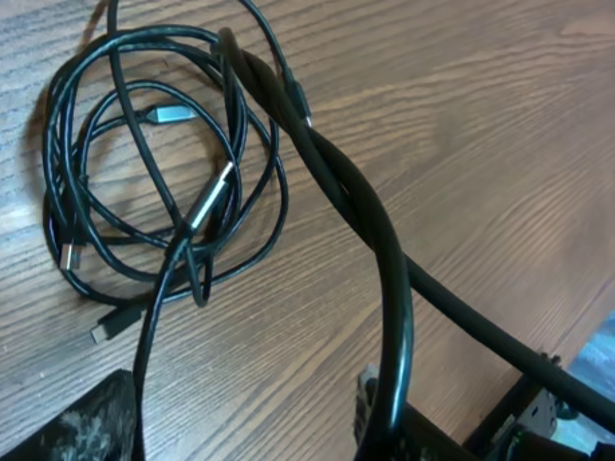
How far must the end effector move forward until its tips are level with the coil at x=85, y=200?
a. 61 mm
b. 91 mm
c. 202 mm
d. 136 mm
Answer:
d
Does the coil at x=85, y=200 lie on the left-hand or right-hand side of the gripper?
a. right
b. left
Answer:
b
